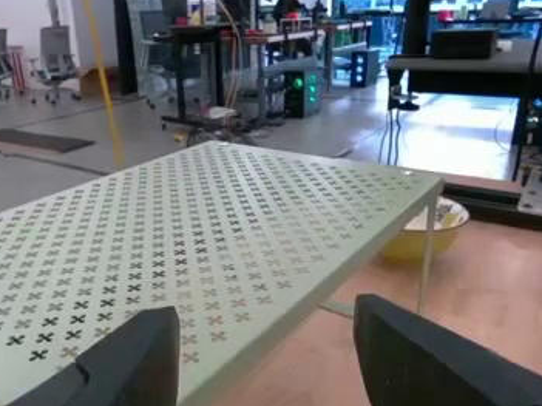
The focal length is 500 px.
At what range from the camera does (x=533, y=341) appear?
0.414m

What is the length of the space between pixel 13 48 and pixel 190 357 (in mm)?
5947

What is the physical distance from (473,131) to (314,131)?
1097 mm

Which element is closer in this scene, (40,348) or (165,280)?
(40,348)

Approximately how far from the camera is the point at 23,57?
5237 millimetres

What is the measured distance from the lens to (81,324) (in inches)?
7.69

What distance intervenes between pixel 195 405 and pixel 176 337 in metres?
0.080

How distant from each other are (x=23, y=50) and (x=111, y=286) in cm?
588.3

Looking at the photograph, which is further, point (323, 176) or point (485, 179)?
point (485, 179)

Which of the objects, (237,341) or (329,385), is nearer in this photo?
(237,341)

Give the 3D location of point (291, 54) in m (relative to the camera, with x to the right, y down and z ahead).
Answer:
(0.164, -1.353, 4.702)

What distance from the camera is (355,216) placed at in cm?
30.4

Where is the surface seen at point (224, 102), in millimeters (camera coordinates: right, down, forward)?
(-391, -812, 4100)

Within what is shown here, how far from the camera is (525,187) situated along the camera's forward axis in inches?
27.12

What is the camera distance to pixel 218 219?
301 millimetres

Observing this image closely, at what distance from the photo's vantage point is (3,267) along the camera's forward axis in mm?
240

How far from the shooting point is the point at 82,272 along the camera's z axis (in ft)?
0.776
